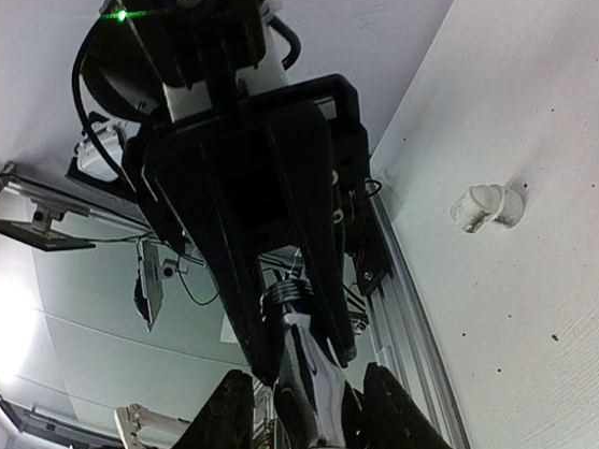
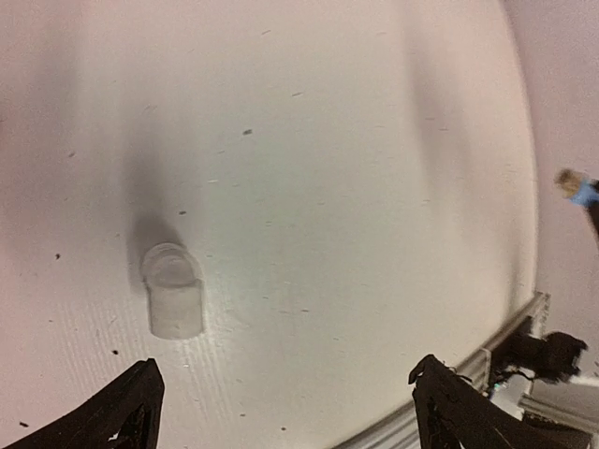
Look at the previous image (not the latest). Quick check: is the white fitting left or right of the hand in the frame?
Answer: right
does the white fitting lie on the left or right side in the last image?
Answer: left
